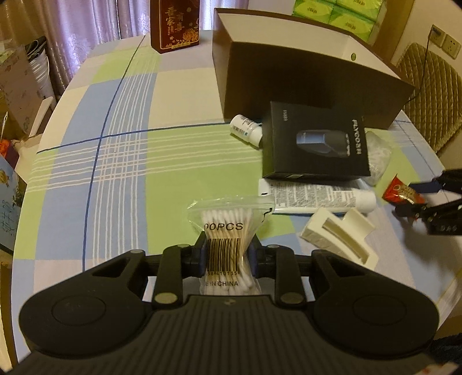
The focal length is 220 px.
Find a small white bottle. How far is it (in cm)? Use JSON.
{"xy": [245, 129], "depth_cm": 26.8}
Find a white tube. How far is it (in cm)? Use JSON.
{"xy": [317, 196], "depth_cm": 22.3}
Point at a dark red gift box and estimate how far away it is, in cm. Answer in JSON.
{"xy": [174, 24], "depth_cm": 37.1}
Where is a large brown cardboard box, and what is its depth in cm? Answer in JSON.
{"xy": [303, 86], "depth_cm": 25.9}
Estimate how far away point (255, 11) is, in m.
0.345
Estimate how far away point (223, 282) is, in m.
0.118
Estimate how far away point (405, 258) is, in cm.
19.8
